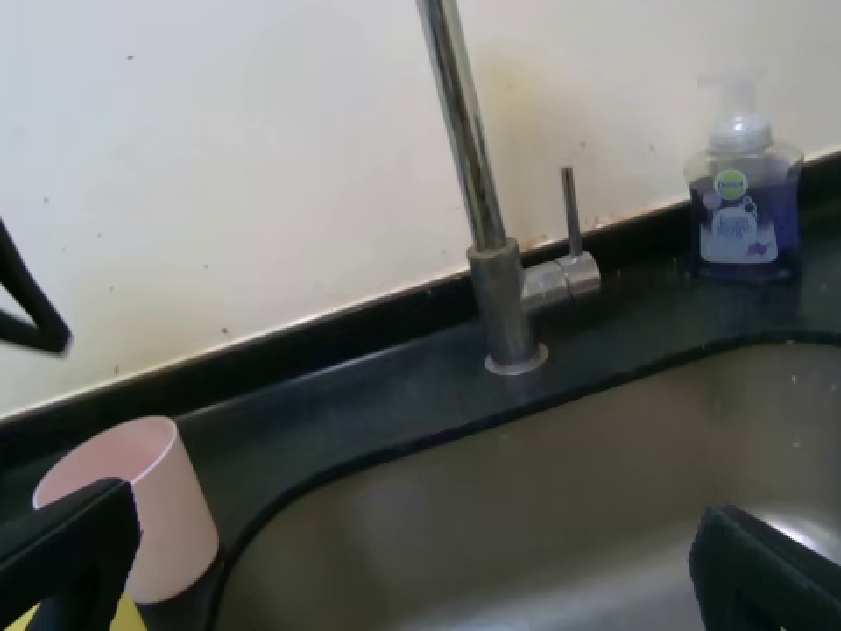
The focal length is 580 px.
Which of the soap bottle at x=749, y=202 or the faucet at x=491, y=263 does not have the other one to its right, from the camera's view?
the soap bottle
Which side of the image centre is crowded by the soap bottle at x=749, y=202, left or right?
right
